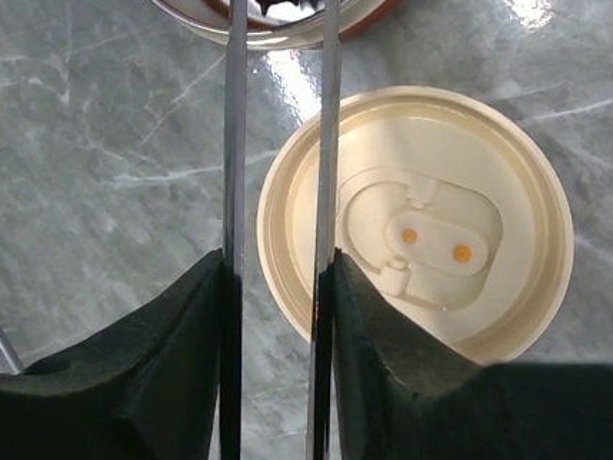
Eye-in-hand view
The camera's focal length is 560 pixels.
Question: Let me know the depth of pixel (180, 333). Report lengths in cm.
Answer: 9.5 centimetres.

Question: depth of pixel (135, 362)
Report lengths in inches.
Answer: 3.1 inches.

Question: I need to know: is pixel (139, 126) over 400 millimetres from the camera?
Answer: No.

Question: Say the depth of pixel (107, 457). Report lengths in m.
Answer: 0.062 metres.

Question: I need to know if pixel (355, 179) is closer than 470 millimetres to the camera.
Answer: Yes.

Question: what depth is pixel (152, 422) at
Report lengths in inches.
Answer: 3.1 inches.

